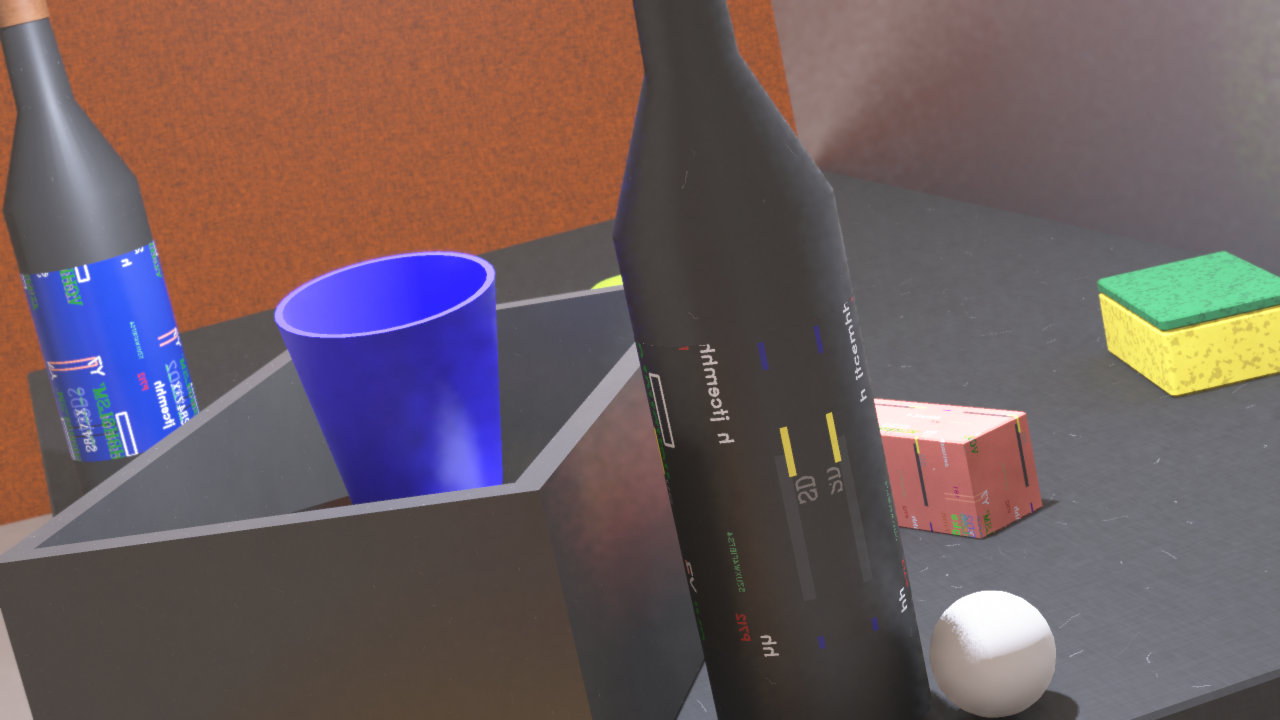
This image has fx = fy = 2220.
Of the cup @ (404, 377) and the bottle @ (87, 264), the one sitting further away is the bottle.
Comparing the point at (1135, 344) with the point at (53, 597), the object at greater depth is the point at (1135, 344).
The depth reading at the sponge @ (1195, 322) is 105.9 centimetres.
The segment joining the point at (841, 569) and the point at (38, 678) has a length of 27.8 centimetres.
